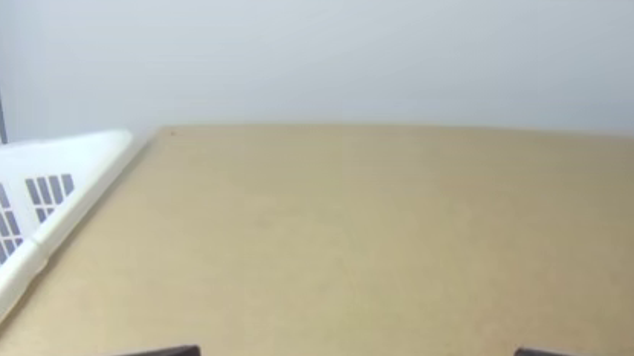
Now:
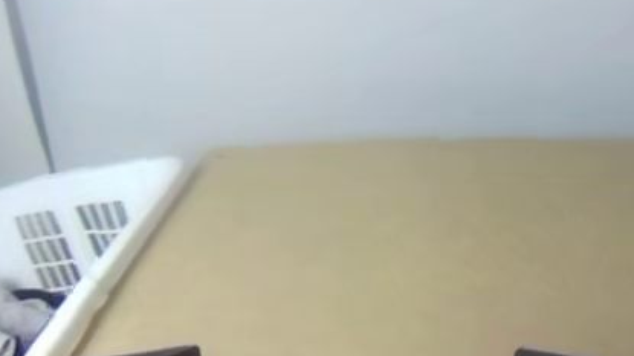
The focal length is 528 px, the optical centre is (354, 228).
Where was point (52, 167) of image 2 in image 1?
[5, 138]
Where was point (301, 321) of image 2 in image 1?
[246, 299]
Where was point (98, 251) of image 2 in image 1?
[45, 227]
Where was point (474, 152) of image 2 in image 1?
[436, 140]
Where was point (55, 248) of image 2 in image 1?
[3, 222]
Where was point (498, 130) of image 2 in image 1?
[461, 123]
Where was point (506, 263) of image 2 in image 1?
[465, 249]
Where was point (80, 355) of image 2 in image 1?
[14, 321]
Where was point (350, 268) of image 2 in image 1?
[301, 247]
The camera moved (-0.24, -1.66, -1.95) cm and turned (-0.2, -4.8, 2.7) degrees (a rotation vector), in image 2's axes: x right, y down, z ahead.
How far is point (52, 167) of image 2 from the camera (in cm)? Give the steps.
In image 1: (5, 138)
Lens distortion: too large to triangulate
Depth by eye ≈ 82.5 cm
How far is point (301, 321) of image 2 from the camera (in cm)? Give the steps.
In image 1: (246, 299)
Lens distortion: small
Without the rotation = (246, 299) rotated by (0.2, 4.8, -2.7) degrees = (295, 300)
Shift in y = 300 - 321 = -21 px
Pixels from centre = 300 - 228 = 72 px
Depth = (focal length · move down - pixels from centre · move ahead) / shift = (528 · (-1.66) - 72 · (-1.95)) / (-21) = (-876.48 - (-140.4)) / (-21) = -736.08 / (-21) = 35.1 cm
